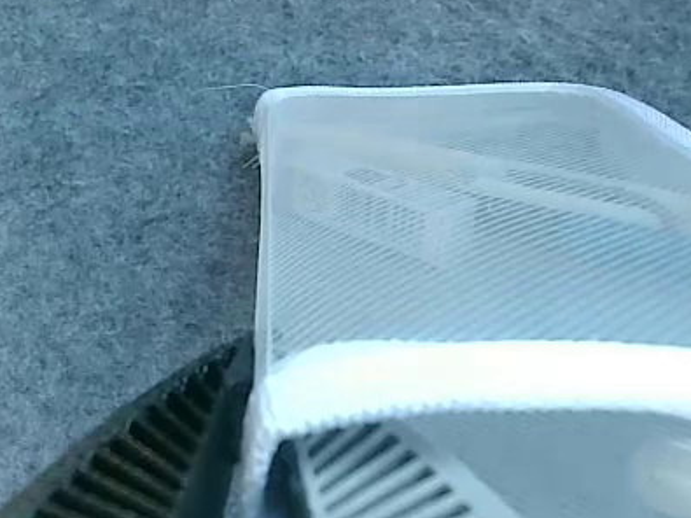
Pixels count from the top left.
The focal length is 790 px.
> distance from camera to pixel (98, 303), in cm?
28 cm from the camera.
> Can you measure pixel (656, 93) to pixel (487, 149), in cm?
I'd say 7 cm.
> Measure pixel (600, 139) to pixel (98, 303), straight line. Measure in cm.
About 18 cm.
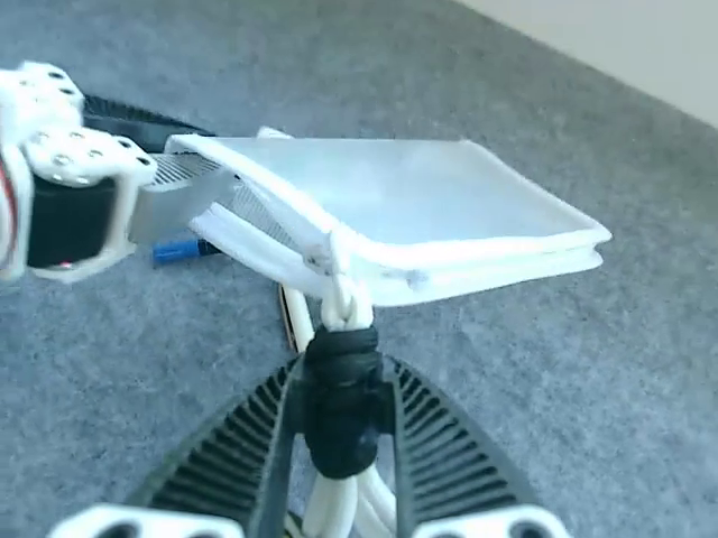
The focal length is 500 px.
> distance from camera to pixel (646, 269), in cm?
33 cm from the camera.
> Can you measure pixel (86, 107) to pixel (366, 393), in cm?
I'd say 17 cm.
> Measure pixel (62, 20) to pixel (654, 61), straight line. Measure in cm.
About 48 cm.
